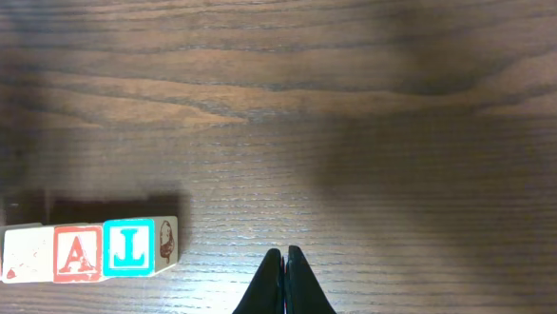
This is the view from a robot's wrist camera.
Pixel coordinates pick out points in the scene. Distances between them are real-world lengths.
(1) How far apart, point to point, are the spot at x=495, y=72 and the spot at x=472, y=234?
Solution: Approximately 9.8 centimeters.
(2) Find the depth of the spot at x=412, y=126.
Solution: Approximately 18.7 centimeters.
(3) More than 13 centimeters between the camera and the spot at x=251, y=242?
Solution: Yes.
